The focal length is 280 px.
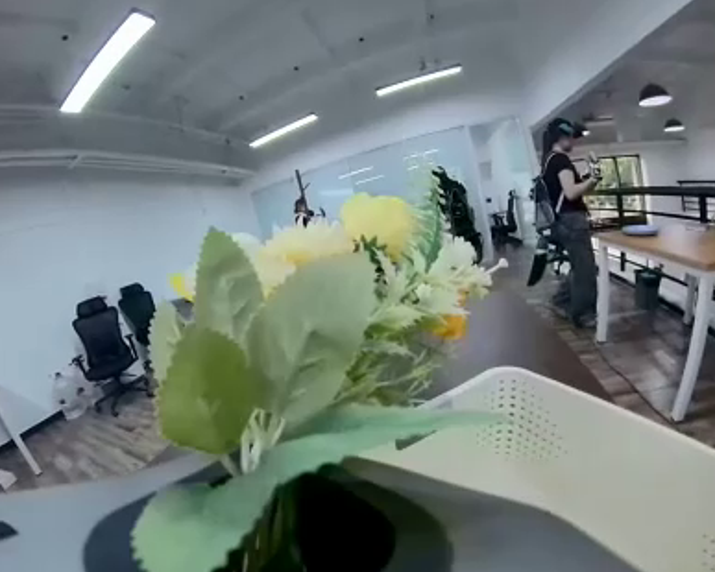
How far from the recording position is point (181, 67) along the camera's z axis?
8.801 ft

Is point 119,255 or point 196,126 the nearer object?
point 119,255

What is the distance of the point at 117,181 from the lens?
9.657 ft

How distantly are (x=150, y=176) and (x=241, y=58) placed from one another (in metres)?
2.240

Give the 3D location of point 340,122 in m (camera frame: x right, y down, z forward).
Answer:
(-0.183, -2.965, 4.821)

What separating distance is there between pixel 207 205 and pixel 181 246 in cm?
108.3

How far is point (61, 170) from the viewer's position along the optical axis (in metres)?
2.167

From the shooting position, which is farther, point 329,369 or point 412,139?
point 412,139

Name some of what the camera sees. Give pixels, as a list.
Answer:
- flowers [313, 312]
- basket [654, 486]

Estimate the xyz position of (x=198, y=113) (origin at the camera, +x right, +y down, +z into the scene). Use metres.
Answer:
(-2.452, -2.991, 3.814)

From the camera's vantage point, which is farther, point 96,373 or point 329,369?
point 96,373

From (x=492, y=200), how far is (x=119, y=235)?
5778 millimetres

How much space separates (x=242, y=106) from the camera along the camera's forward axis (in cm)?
413.3

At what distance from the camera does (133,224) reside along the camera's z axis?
313.7 cm

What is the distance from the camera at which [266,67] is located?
3.422m

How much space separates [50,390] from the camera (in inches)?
67.26

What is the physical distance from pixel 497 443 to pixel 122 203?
14.967ft

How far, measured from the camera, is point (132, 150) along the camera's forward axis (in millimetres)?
2904
